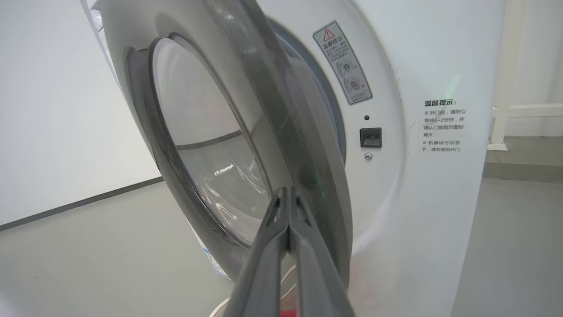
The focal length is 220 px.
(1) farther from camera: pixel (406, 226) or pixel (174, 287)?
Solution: The farther one is pixel (174, 287).
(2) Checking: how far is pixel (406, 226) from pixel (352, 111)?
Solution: Around 14.4 cm, point to point.
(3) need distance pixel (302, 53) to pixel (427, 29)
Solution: approx 11.4 cm
